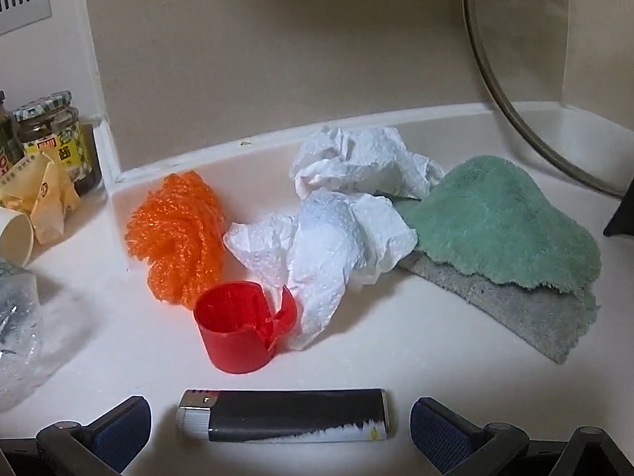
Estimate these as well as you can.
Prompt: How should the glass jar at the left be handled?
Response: Grip it firmly but gently around its body and keep it upright, since glass can break.

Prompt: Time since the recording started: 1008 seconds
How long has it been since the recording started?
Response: 1008 seconds

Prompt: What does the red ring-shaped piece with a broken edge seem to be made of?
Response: Plastic

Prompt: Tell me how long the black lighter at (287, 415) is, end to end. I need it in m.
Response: 0.081 m

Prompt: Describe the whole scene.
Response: Assorted household items lie on a white surface with a raised edge, in front of a beige wall. There is an orange mesh bundle, crumpled white tissues, a red cup-like piece, folded cloths and a lighter, with jars and other packaging at the left. Dark gripper fingers show at the bottom of the view.

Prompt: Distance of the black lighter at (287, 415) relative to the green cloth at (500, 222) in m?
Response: 0.135 m

